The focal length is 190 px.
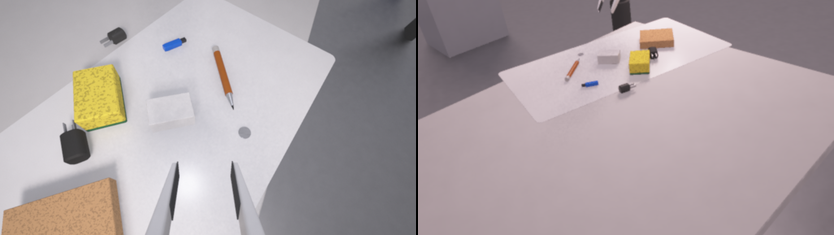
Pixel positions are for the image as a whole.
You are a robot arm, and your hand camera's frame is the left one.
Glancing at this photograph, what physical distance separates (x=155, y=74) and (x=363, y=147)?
4.513ft

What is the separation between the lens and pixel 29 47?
0.359 meters

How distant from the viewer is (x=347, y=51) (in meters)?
1.551

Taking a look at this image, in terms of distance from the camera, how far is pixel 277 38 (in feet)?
1.360

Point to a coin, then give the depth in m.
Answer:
(244, 132), 0.307 m

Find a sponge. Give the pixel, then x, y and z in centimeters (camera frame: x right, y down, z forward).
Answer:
(98, 98), at (-16.1, -2.9, 27.8)

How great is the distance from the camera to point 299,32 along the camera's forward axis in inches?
16.96

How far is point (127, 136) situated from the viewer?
293 mm

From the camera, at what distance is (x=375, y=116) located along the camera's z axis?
4.218 ft

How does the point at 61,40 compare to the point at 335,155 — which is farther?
the point at 335,155

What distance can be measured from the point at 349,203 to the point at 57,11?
142.8 cm

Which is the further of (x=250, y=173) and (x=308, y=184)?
(x=308, y=184)

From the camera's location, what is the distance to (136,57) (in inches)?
14.38

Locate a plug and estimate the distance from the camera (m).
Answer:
(74,145), 0.256 m

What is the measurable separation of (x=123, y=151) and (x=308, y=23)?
482 mm

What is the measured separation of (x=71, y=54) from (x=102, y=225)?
31.2 centimetres

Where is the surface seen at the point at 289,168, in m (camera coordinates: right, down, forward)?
(0.470, 0.295, 1.084)

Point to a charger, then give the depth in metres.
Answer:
(114,37), 0.358 metres

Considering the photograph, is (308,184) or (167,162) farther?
(308,184)

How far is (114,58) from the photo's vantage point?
0.360 metres

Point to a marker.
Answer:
(223,75)

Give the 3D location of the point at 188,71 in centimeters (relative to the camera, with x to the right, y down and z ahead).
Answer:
(-3.7, -8.7, 35.8)
